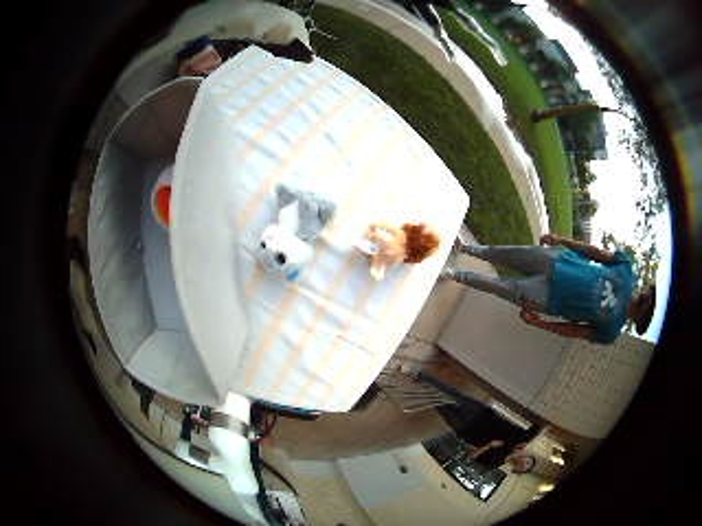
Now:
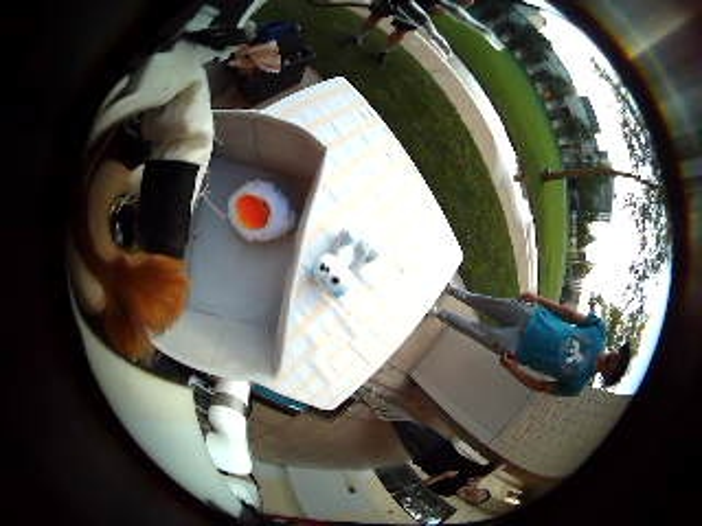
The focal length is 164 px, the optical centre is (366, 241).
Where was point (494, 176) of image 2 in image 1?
[484, 121]
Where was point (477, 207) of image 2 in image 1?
[472, 154]
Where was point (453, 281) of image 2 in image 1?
[462, 237]
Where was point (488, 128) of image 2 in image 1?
[465, 73]
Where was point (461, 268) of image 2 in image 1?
[467, 221]
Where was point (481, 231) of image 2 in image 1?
[482, 179]
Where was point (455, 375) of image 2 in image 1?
[484, 337]
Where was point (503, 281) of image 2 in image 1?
[515, 229]
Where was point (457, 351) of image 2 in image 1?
[482, 311]
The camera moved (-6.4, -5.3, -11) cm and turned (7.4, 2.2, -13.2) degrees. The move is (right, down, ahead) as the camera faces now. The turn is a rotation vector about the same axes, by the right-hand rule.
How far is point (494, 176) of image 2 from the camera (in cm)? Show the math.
In image 1: (484, 121)
Lens distortion: too large to triangulate
Depth by eye ~ 190.7 cm
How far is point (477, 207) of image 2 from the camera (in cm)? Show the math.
In image 1: (472, 154)
Lens distortion: too large to triangulate
Depth by eye ~ 171.0 cm
